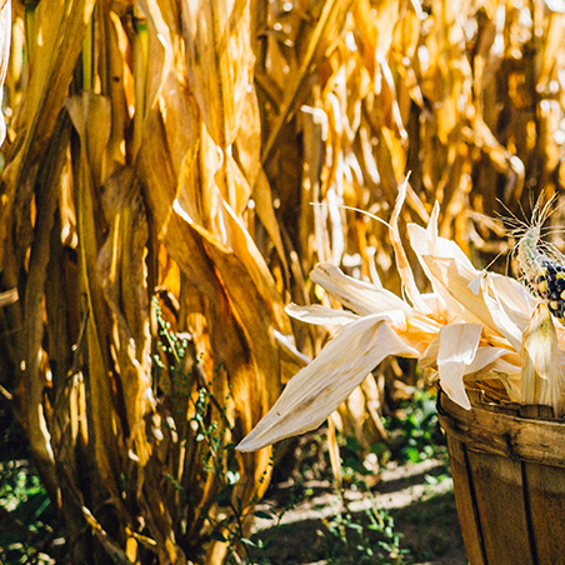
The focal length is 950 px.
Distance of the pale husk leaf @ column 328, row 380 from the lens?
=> Approximately 67.2 centimeters
